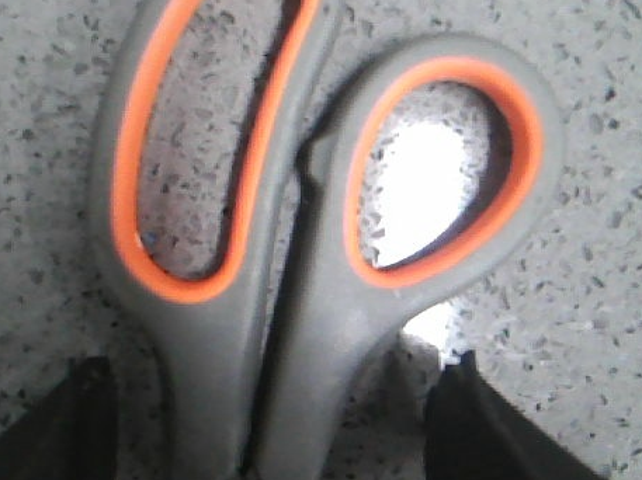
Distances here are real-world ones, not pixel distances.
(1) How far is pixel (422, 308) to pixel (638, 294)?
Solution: 45 mm
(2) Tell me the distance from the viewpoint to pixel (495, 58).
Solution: 122 mm
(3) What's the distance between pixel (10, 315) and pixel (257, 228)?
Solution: 49 mm
